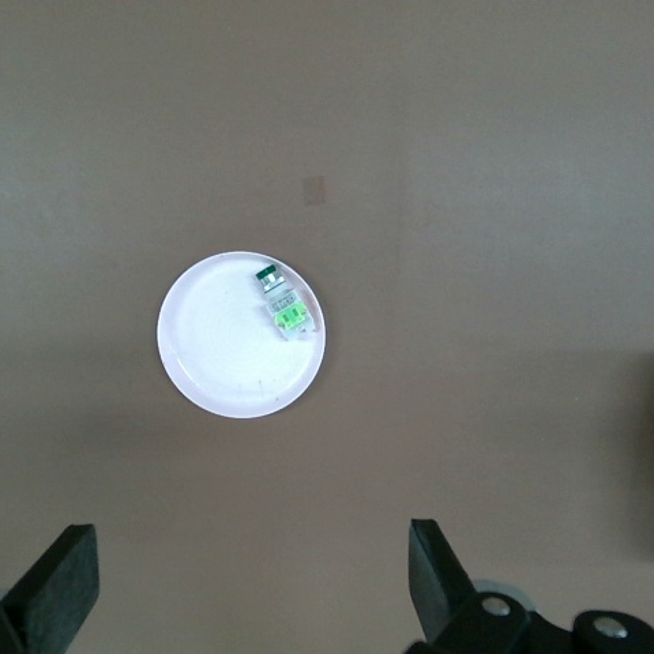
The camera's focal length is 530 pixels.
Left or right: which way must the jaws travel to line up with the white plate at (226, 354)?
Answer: Left
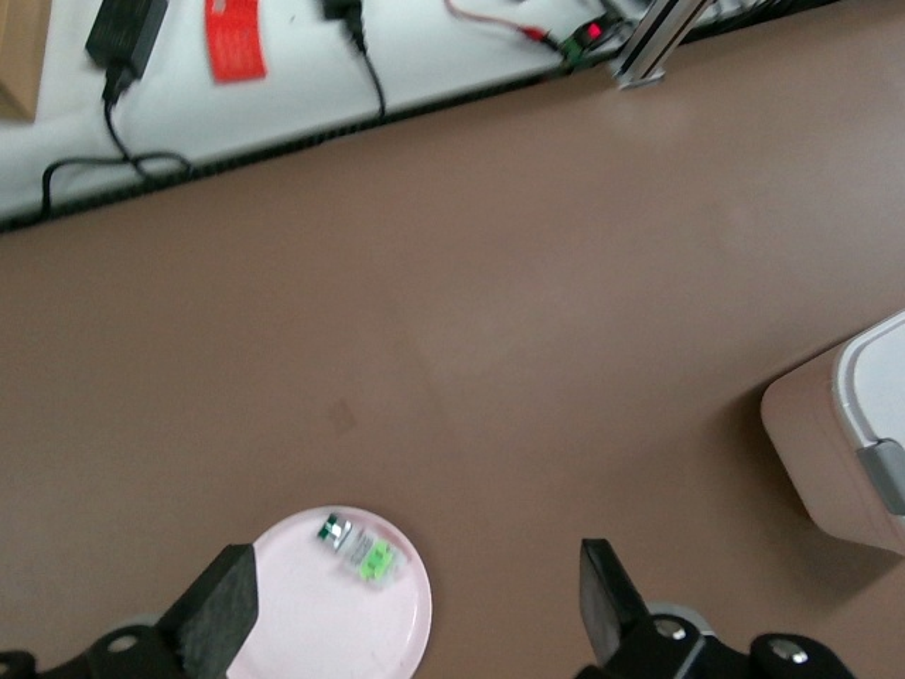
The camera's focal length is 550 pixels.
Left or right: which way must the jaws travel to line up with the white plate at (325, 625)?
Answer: Left
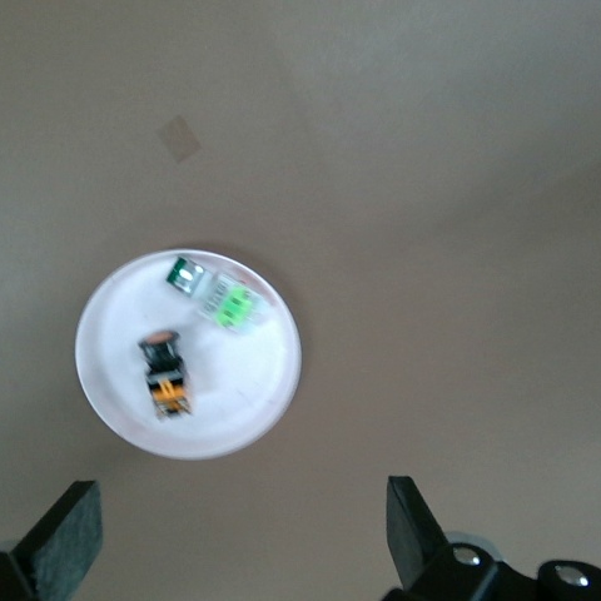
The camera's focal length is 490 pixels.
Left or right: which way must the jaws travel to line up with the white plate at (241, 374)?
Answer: Left
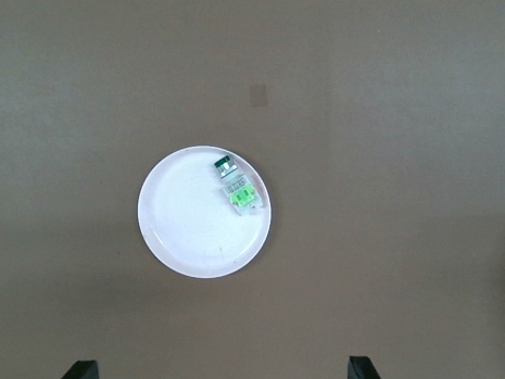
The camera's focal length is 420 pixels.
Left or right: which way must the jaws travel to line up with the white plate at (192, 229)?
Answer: Left
